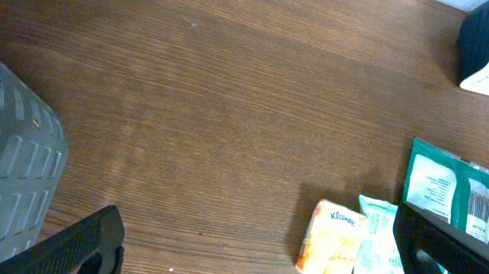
Which direction of camera yaw, right or left, would take the grey basket at (28,148) farther from the middle of the image? right
Would cropping away the left half of this picture keep the barcode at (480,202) in view? yes
